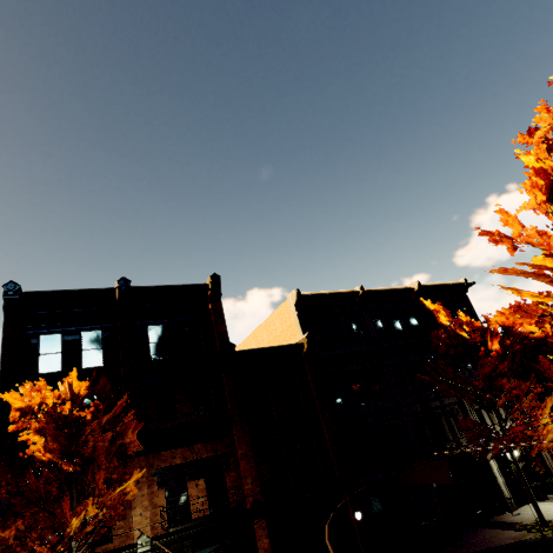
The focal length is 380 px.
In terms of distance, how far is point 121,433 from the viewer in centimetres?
1314

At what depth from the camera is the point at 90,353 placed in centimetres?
1745

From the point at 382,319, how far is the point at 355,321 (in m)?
2.33

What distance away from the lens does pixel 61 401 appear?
1149 centimetres

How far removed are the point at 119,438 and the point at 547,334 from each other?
12927 millimetres

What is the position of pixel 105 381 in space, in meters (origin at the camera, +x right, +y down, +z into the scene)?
(-7.03, 4.31, 14.88)

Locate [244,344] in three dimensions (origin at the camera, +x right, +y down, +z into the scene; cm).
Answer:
(-287, 566, 3149)

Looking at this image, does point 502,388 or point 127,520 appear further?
point 502,388

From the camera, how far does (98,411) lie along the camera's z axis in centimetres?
1280

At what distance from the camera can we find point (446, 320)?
22.8m

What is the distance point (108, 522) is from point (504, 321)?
1356 centimetres

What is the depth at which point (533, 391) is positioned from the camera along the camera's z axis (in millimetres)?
21148

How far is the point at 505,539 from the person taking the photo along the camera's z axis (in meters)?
19.5

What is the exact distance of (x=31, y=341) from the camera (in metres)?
16.4

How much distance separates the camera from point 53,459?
12.0m

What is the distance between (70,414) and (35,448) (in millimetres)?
1602

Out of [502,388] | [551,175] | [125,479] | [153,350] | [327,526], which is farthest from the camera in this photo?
[502,388]

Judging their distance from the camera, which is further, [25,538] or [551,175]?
[25,538]

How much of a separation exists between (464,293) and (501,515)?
48.2 feet

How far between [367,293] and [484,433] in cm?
1011

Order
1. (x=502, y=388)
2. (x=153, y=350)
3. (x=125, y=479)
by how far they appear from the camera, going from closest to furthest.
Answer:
(x=125, y=479) < (x=153, y=350) < (x=502, y=388)

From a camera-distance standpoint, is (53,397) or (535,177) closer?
(535,177)

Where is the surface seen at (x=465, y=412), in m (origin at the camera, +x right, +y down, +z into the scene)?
(11.86, 8.67, 25.69)
